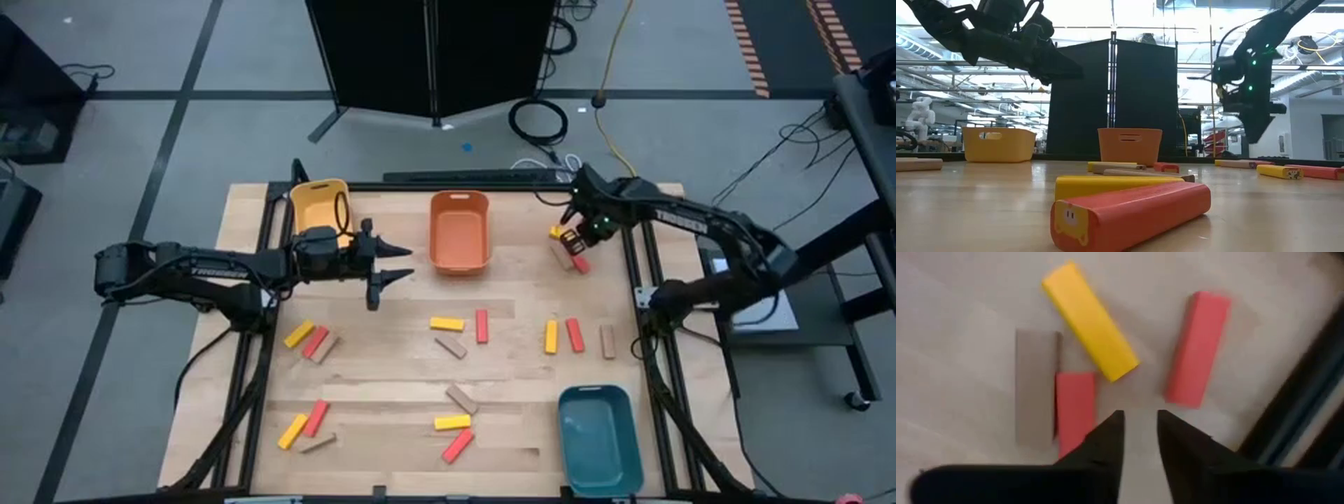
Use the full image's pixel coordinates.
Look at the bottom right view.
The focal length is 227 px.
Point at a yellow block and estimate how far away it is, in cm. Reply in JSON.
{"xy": [1090, 320], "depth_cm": 13.7}
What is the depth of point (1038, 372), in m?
0.141
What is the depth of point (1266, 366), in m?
0.167
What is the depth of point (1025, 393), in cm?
14.2
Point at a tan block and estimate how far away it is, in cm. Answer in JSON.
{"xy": [1037, 385], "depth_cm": 14.2}
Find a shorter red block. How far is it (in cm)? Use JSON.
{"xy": [1075, 409], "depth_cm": 14.7}
